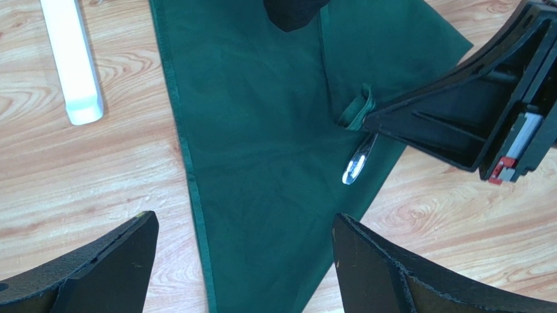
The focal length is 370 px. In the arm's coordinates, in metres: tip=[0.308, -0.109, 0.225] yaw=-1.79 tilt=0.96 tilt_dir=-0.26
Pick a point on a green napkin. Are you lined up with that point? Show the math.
Green napkin: pixel (264, 83)
Where the gripper would land, going straight down: (232, 212)
Gap right in the picture ≈ 0.030 m
Gap up in the picture ≈ 0.131 m
Picture right, in the arm's axes = (cos(yaw), sin(yaw)) = (cos(-1.79), sin(-1.79)) = (-0.217, -0.976)
Picture up, in the arm's axes = (-sin(yaw), cos(yaw)) = (0.976, -0.217)
Move = gap right × picture right + gap up × picture up = 0.030 × (-0.217, -0.976) + 0.131 × (0.976, -0.217) = (0.121, -0.058) m
Target = tip + move = (0.308, -0.109) + (0.121, -0.058) = (0.429, -0.167) m
Distance to move = √(0.121² + (-0.058)²) = 0.134 m
Lined up (within 0.02 m)? 0.134 ≥ 0.02, so no
